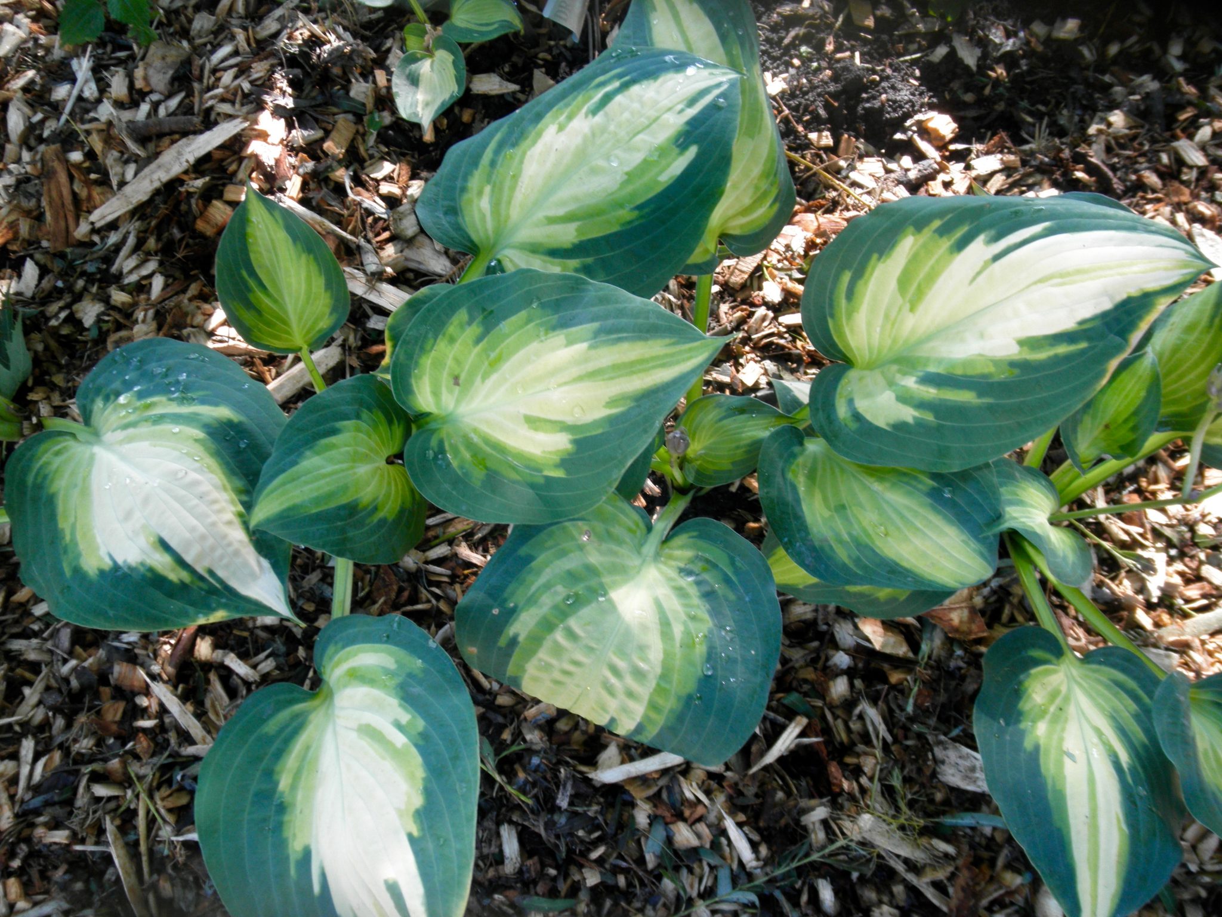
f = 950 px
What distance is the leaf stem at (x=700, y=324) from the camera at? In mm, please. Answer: 398 millimeters.
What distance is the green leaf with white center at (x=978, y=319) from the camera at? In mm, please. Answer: 303 millimeters.
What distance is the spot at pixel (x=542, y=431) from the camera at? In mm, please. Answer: 297 millimeters.
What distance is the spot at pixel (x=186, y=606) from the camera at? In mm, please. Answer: 302 millimeters.
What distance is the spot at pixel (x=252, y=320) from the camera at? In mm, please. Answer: 354 millimeters.
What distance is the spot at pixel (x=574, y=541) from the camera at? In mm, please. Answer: 319 millimeters.
